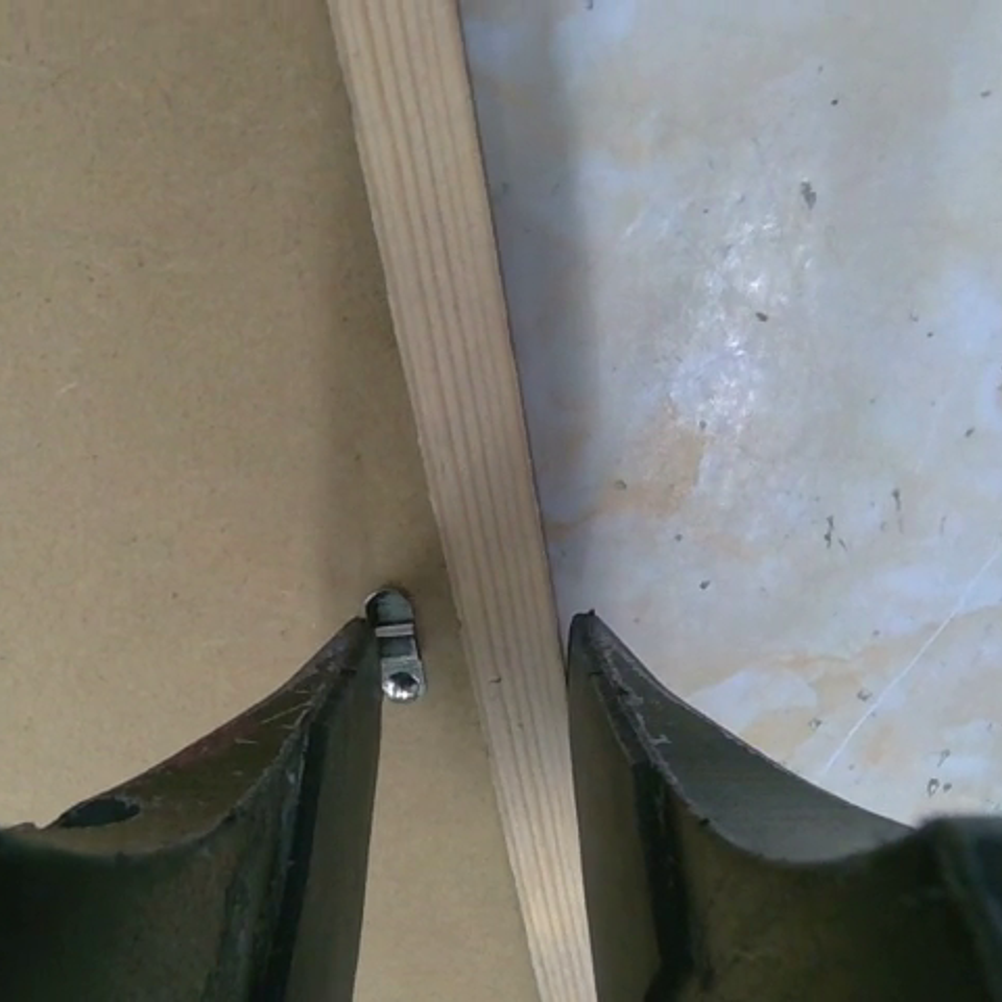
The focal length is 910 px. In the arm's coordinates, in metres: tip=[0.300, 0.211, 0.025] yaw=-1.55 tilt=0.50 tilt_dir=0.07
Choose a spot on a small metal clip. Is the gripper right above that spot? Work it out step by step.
Small metal clip: pixel (385, 606)
Where the gripper would land: (475, 631)
Error right in the picture ≈ -0.015 m
Error up in the picture ≈ 0.004 m
Picture right, in the arm's axes = (cos(yaw), sin(yaw)) = (cos(-1.55), sin(-1.55)) = (0.021, -1.000)
Picture up, in the arm's axes = (-sin(yaw), cos(yaw)) = (1.000, 0.021)
Move = error right × picture right + error up × picture up = -0.015 × (0.021, -1.000) + 0.004 × (1.000, 0.021) = (0.004, 0.015) m
Target = tip + move = (0.300, 0.211) + (0.004, 0.015) = (0.304, 0.226) m
Length of the move = √(0.004² + 0.015²) = 0.016 m
Lined up (within 0.02 m)? 0.016 < 0.02, so yes
